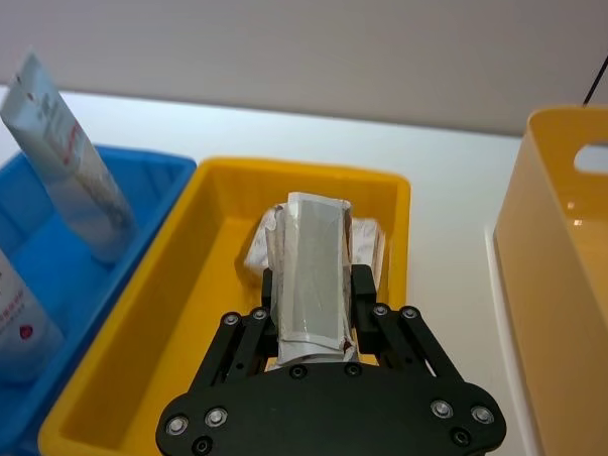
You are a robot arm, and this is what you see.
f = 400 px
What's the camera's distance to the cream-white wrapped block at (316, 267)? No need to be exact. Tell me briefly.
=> Around 14 centimeters.
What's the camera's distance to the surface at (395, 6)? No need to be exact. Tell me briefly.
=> Depth: 37 centimeters.
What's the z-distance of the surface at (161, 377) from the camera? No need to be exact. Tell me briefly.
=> Somewhere near 28 centimeters.
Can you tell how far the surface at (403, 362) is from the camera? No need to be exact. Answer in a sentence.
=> Its depth is about 13 centimeters.
